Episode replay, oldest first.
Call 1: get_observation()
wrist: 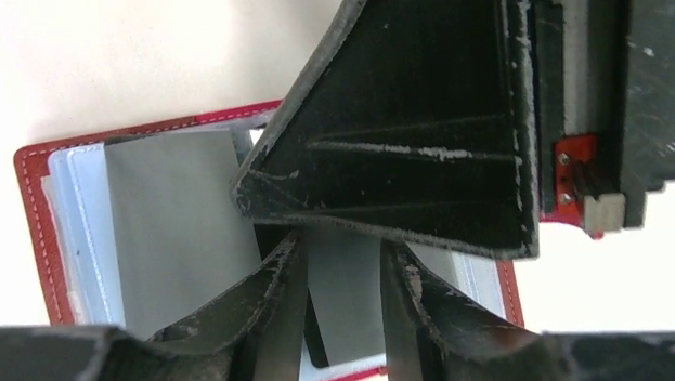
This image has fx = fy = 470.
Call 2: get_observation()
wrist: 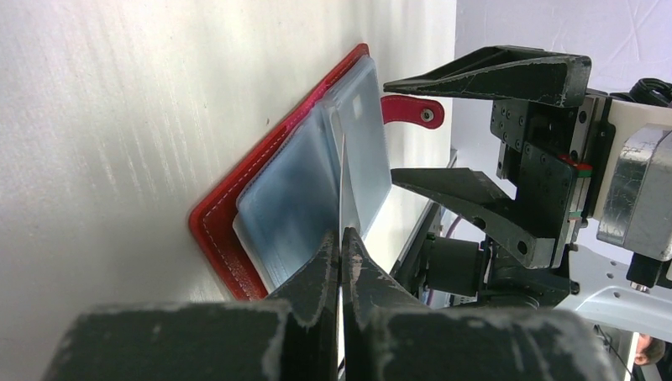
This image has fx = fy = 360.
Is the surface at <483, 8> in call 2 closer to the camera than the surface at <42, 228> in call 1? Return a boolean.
False
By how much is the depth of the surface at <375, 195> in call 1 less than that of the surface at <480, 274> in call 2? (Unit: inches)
10.6
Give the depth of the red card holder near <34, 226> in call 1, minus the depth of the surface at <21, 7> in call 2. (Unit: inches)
3.3
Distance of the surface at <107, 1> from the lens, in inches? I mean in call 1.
6.2
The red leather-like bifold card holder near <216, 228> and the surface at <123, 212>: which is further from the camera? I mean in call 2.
red leather-like bifold card holder near <216, 228>
